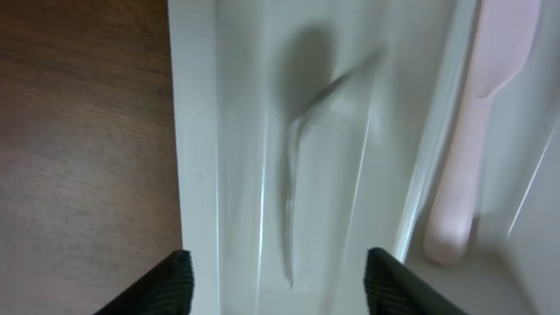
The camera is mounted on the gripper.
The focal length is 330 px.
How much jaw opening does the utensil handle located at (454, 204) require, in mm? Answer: 19 mm wide.
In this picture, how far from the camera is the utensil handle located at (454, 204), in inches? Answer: Looks like 6.7 in.
